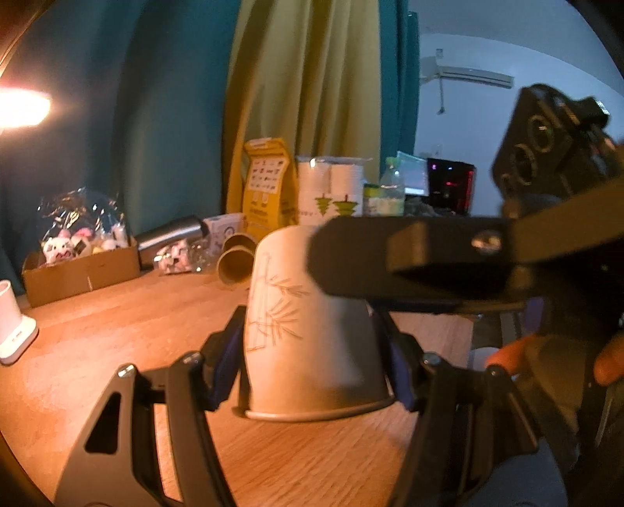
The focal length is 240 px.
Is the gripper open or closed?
The gripper is partly closed around an object.
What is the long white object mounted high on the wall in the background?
An air conditioner
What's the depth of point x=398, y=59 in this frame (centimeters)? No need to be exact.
101
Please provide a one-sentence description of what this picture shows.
A gripper holds an upside-down paper cup above a wooden table, with a cardboard box, packaged items and blue and yellow curtains in the background.
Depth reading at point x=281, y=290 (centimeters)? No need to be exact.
9
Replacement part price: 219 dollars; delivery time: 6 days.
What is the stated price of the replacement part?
219 dollars
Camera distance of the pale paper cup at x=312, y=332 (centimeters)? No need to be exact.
8
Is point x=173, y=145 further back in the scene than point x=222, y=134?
Nope
